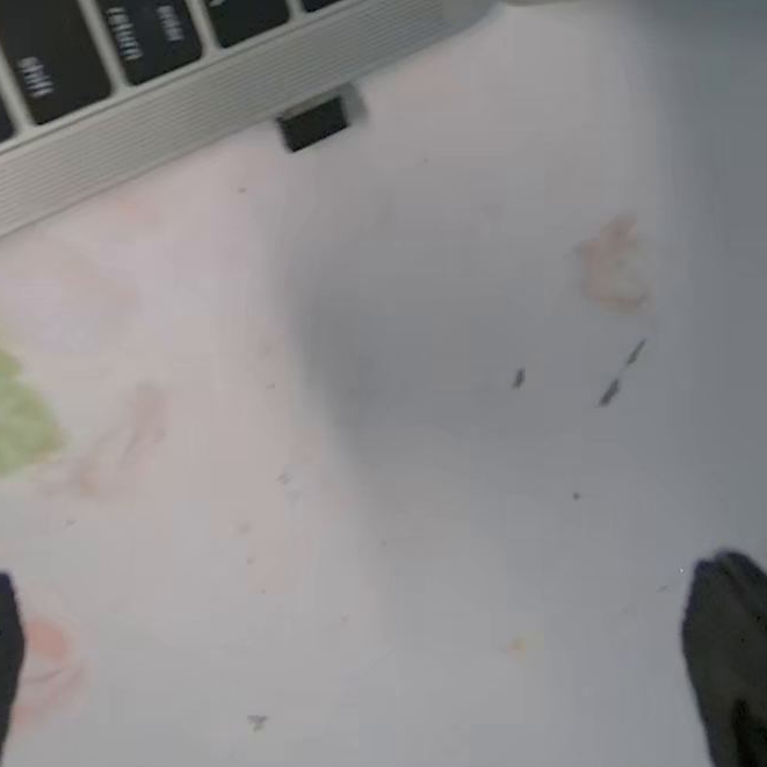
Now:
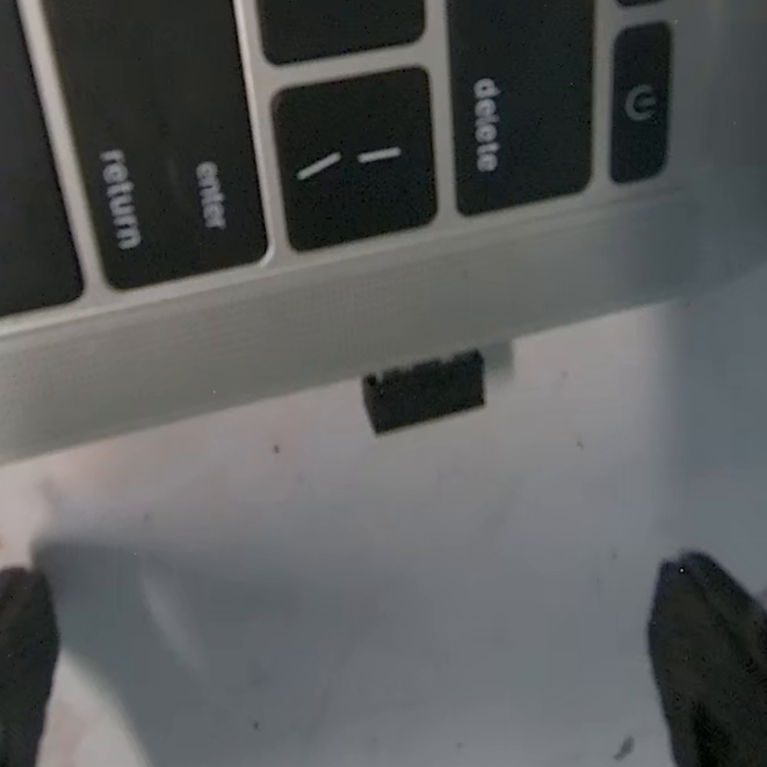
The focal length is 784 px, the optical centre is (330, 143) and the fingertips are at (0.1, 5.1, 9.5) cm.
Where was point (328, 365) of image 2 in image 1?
[253, 112]
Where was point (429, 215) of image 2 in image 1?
[287, 16]
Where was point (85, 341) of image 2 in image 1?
[120, 116]
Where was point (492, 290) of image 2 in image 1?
[334, 53]
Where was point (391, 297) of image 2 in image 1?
[278, 65]
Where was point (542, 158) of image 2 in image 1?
out of view
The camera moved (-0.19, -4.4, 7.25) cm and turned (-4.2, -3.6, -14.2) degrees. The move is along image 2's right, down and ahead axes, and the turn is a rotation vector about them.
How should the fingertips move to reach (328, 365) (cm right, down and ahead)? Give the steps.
Same point in image 1: (253, 112)
Lens distortion: small
Without the rotation = (253, 112) rotated by (4.2, 3.6, 14.2) degrees = (319, 43)
Shift in y = 43 - 365 = -322 px
Pixels from centre = 43 - 143 = -100 px
Depth = (focal length · move down - pixels from centre · move ahead) / shift = (784 · (-4.4) - (-100) · 7.25) / (-322) = (-3449.6 - (-725)) / (-322) = -2724.6 / (-322) = 8.5 cm
Right of the camera ≈ 0.0 cm
Down from the camera ≈ 2.2 cm
Offset = (right, down, depth) - fingertips = (0.0, 2.2, 8.5) - (0.1, 5.1, 9.5) = (-0.1, -2.9, -1.0) cm
Would the fingertips close on that exact spot? no
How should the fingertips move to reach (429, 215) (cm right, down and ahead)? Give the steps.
Same point in image 1: (287, 16)
Lens distortion: small, but non-square pixels can throw off triangulation
Estimated depth ≈ 8.8 cm
Right of the camera = (x - centre x) · depth / focal length = (429 - 330) · 8.8 / 784 = 1.1 cm
Down from the camera = (y - centre y) · depth / focal length = (215 - 143) · 8.8 / 784 = 0.8 cm
Offset = (right, down, depth) - fingertips = (1.1, 0.8, 8.8) - (0.1, 5.1, 9.5) = (1.0, -4.3, -0.7) cm
Would the fingertips close on that exact spot? no
